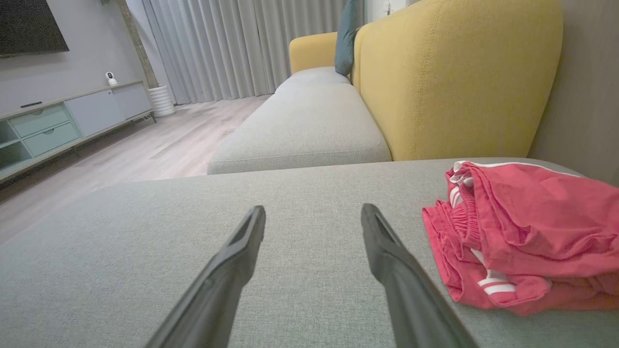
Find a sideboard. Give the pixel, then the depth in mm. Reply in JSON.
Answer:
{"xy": [63, 121], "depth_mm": 1821}

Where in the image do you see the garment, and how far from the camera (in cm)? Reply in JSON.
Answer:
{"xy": [522, 237], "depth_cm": 19.6}

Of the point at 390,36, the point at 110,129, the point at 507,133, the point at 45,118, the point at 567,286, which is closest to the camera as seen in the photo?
the point at 567,286

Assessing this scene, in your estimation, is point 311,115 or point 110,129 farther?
point 110,129

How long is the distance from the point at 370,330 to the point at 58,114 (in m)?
2.682

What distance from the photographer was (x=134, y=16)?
2.919 m

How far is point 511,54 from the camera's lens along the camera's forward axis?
1.478 feet

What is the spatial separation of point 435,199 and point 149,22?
442.8 centimetres

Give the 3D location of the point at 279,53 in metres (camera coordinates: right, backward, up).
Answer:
(-0.431, -3.381, 1.995)

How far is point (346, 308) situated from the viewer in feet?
0.738

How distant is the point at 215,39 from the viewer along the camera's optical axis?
330.4 centimetres

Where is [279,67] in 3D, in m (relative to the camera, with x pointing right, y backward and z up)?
(-0.450, -3.478, 1.842)

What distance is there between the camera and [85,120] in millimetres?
2004

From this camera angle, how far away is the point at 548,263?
0.185 meters

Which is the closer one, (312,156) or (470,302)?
(470,302)

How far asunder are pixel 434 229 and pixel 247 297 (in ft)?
0.739

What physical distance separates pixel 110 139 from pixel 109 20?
1.438m

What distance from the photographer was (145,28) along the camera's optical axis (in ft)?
10.272

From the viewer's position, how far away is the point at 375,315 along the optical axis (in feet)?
0.712
